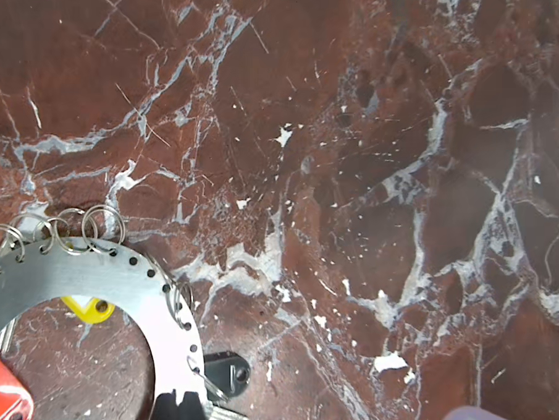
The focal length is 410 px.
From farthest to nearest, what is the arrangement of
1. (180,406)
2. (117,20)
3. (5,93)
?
(117,20)
(5,93)
(180,406)

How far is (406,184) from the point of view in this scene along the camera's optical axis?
12.79 inches

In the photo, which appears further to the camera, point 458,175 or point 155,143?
point 458,175

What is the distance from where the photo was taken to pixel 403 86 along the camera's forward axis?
0.326 metres

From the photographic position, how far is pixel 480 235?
364 mm

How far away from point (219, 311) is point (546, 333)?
0.947ft

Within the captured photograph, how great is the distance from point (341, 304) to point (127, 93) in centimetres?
18.3

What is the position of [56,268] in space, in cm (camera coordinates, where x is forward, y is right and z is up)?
(18.7, -10.9, -2.8)

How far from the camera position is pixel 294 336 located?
27.0 centimetres

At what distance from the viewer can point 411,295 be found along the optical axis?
32.3 cm

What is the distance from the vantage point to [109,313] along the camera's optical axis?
0.667 ft

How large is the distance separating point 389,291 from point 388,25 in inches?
6.91

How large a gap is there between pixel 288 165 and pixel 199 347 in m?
0.116

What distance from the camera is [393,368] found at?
12.31 inches

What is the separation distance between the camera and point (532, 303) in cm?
39.3

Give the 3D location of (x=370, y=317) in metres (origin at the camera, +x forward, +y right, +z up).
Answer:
(0.303, 0.056, -0.065)

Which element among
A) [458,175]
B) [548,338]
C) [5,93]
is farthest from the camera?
[548,338]

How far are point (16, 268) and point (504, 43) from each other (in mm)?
401

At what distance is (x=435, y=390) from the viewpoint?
33.2 centimetres

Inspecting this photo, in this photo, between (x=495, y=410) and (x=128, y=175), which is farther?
(x=495, y=410)

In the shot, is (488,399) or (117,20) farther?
(488,399)

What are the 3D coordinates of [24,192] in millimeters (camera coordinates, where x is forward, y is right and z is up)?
(184, -127, 7)
